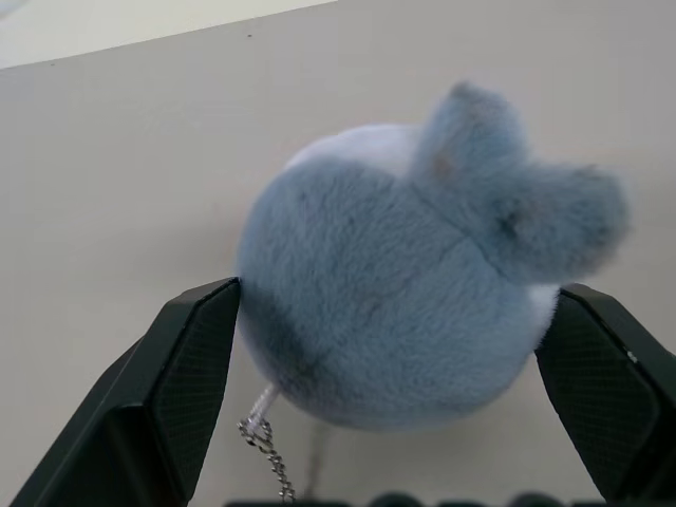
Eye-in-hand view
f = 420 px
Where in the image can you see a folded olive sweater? There isn't a folded olive sweater in this view.
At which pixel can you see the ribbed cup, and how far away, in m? I don't see the ribbed cup anywhere in the frame.
